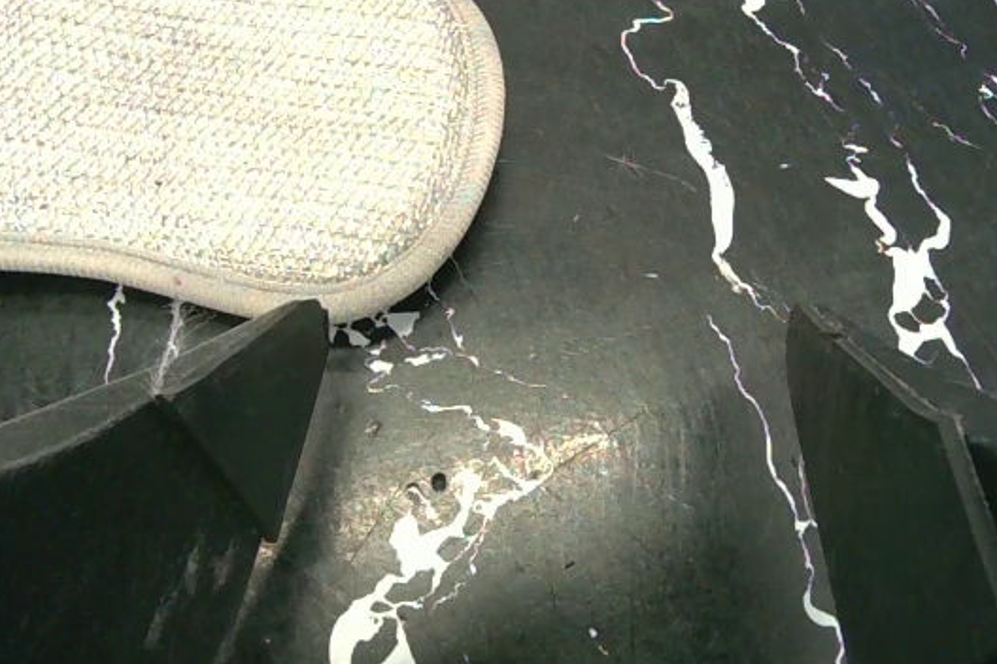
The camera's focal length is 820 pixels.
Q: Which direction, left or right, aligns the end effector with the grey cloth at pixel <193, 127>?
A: Left
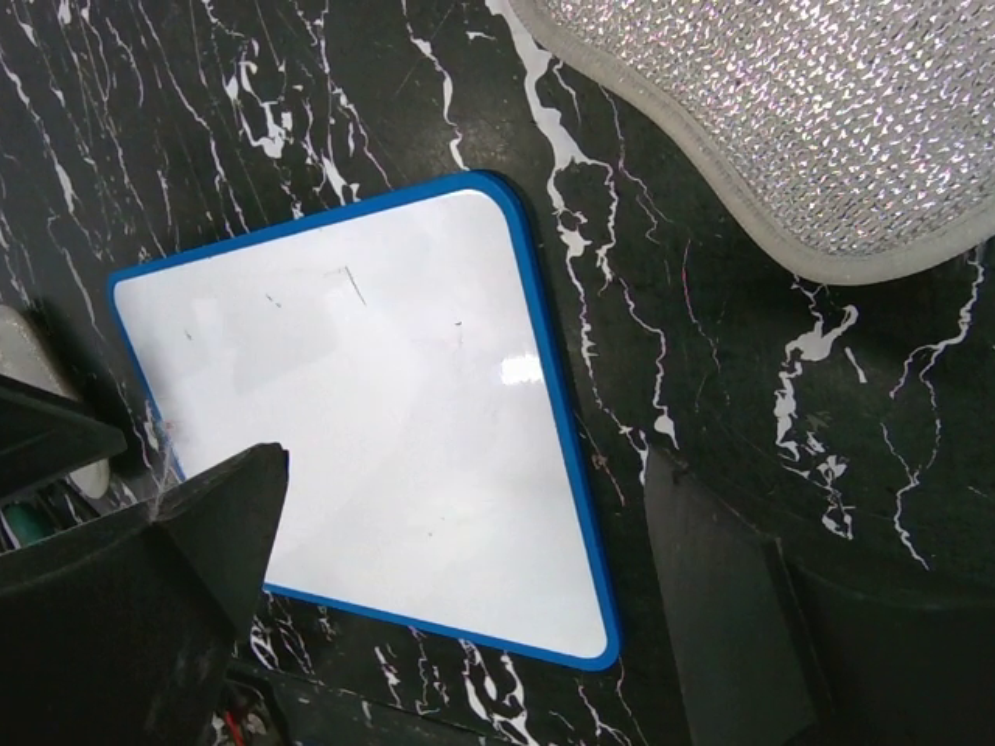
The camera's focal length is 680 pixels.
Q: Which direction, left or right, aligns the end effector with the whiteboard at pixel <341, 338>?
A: Left
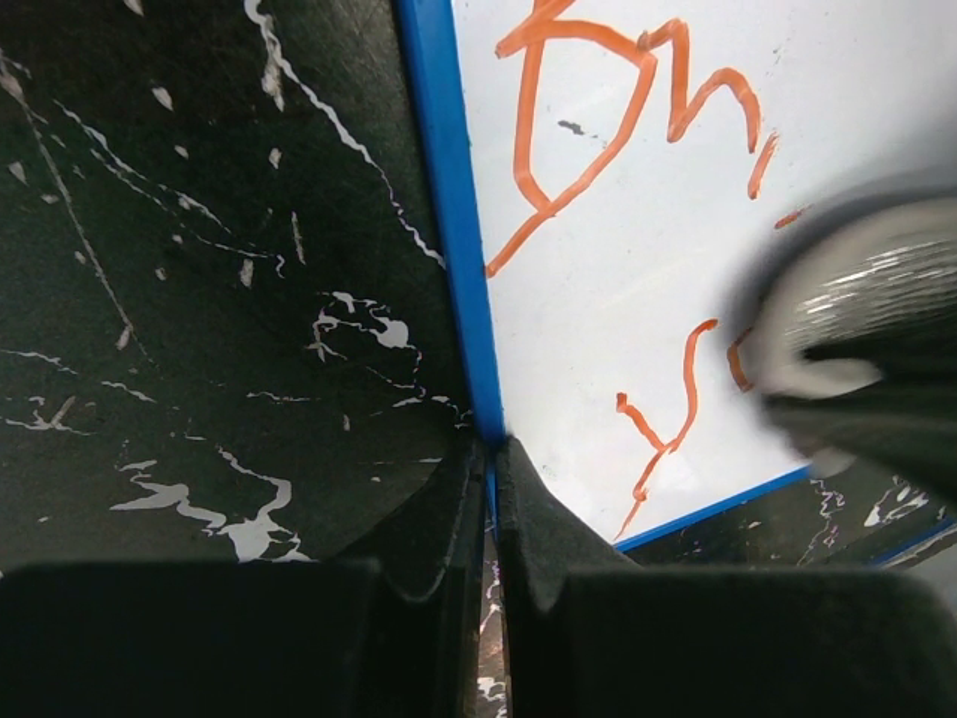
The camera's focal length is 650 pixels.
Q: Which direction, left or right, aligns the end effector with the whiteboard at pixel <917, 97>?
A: Right
